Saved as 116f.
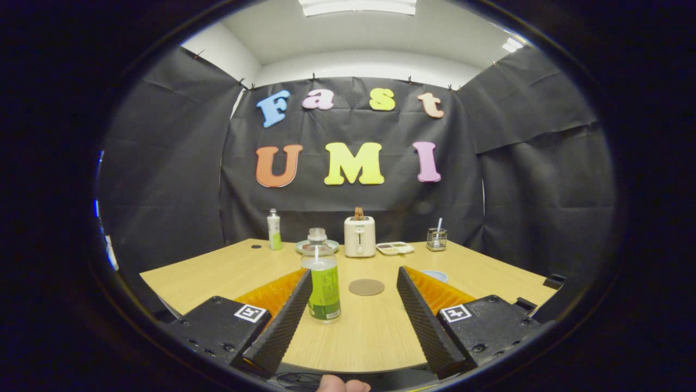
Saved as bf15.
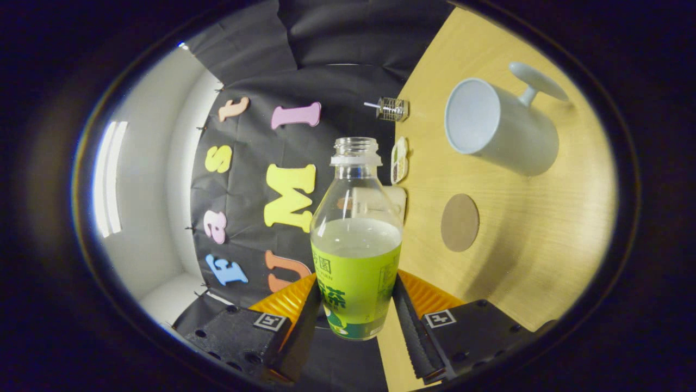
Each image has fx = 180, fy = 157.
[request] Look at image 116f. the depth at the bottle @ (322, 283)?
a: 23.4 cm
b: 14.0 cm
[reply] a: 23.4 cm
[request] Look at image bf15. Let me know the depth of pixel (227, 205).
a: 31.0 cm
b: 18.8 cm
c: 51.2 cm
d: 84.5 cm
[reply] d: 84.5 cm
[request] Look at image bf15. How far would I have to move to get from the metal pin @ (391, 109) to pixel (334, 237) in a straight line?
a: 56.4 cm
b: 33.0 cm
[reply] a: 56.4 cm
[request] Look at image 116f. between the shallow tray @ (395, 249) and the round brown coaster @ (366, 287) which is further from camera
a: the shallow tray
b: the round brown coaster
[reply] a: the shallow tray
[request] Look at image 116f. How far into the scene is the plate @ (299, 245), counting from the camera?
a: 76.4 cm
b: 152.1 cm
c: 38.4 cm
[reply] a: 76.4 cm
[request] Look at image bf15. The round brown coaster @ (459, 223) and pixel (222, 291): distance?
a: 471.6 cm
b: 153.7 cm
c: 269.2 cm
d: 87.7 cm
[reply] b: 153.7 cm
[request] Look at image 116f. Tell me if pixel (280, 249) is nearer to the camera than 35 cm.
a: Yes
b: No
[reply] b: No
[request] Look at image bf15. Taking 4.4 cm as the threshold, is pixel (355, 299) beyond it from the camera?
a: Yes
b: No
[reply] a: Yes
